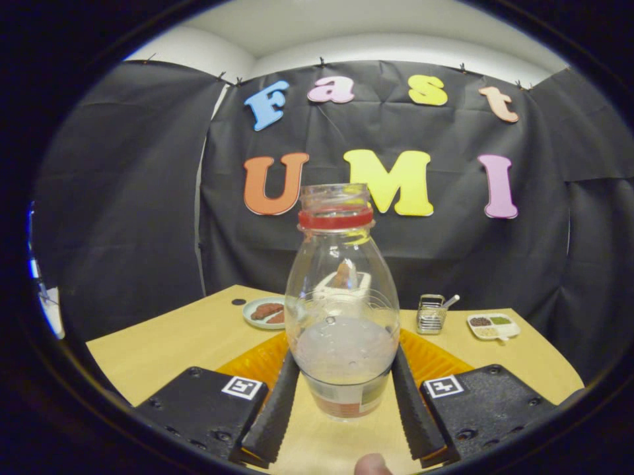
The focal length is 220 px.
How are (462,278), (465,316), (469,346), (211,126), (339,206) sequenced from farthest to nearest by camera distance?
(211,126), (462,278), (465,316), (469,346), (339,206)

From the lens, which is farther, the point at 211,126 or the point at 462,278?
the point at 211,126

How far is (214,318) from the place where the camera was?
58.2cm

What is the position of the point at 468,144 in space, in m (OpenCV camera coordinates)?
(0.589, -0.444, 0.637)

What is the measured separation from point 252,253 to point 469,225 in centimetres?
87.6

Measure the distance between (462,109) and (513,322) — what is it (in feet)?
3.306

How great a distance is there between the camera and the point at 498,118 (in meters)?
0.569

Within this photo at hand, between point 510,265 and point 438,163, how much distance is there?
537mm

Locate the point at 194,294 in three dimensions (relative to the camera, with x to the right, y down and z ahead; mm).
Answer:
(-651, 328, 969)

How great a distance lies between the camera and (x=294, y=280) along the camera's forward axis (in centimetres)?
9.8

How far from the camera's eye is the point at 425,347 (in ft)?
0.316

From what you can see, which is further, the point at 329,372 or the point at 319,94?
the point at 319,94

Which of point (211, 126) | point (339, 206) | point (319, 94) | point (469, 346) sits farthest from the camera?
point (211, 126)

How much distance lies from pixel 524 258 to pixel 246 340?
1.002 m

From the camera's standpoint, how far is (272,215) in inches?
35.36

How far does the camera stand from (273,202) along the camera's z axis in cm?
90.2

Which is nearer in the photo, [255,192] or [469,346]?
[469,346]

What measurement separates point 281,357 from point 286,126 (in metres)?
1.083

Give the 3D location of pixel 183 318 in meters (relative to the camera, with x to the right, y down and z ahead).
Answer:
(-0.449, 0.292, 0.568)

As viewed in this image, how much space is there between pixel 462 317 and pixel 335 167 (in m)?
0.774

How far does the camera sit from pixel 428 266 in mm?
680

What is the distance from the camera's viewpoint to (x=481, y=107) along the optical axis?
0.603 meters

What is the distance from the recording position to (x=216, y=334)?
0.498 m
